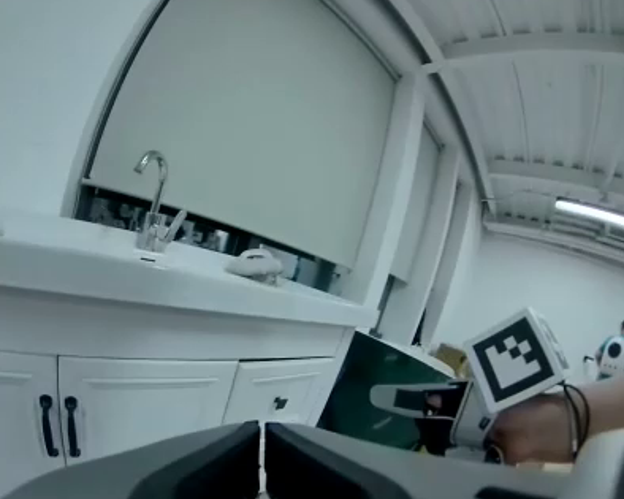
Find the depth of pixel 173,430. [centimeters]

30.1 cm.

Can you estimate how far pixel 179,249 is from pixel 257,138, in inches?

26.5 in.

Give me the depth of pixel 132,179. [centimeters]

74.7 cm.

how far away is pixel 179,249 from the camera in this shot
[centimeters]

71.3 cm.

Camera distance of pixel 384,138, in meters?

1.818 m.

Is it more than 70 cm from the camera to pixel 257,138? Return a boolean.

True

